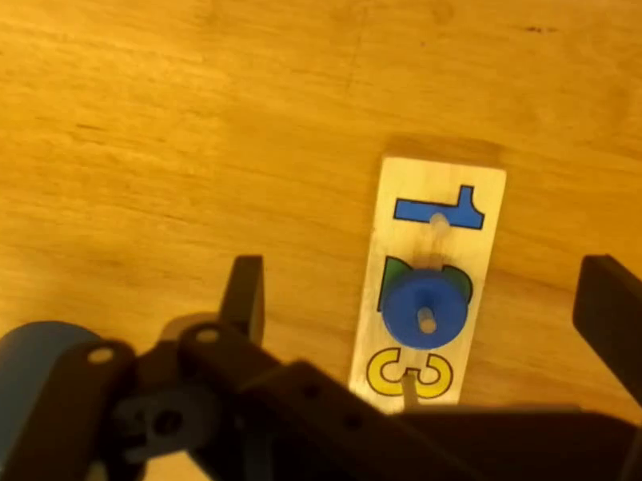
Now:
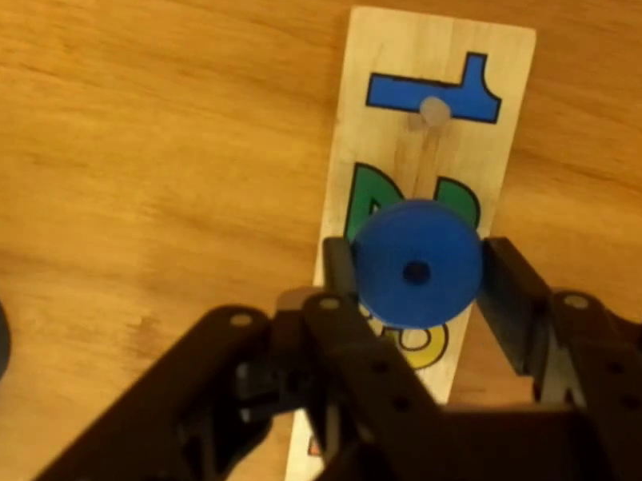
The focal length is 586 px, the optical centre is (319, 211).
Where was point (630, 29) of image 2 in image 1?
[571, 193]
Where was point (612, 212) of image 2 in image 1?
[565, 310]
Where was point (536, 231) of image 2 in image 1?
[513, 323]
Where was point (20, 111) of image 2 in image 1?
[157, 243]
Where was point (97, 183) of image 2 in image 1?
[207, 290]
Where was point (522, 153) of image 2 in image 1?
[499, 272]
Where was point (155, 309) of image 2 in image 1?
hidden
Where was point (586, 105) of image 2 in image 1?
[544, 240]
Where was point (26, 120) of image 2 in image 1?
[161, 248]
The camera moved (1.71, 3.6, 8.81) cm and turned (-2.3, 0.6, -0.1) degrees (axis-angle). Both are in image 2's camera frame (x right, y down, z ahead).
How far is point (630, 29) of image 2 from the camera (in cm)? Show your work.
In image 1: (571, 193)
Lens distortion: small
With the camera's turn undone = (571, 193) rotated by (2.3, -0.6, 0.1) degrees = (564, 170)
Disparity in y = 170 − 29 = 141 px
Pixels from centre = 170 − 211 = -41 px
Depth = (focal length × move down − pixels from centre × move ahead) ÷ disparity = (586 × 3.6 − (-41) × 8.81) ÷ 141 = (2109.6 − (-361.21)) ÷ 141 = 2470.81 ÷ 141 = 17.5 cm
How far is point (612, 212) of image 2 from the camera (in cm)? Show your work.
In image 1: (565, 310)
Lens distortion: small
With the camera's turn undone = (565, 310) rotated by (2.3, -0.6, 0.1) degrees = (556, 286)
Disparity in y = 286 − 212 = 74 px
Pixels from centre = 286 − 211 = 75 px
Depth = (focal length × move down − pixels from centre × move ahead) ÷ disparity = (586 × 3.6 − 75 × 8.81) ÷ 74 = (2109.6 − 660.75) ÷ 74 = 1448.85 ÷ 74 = 19.6 cm
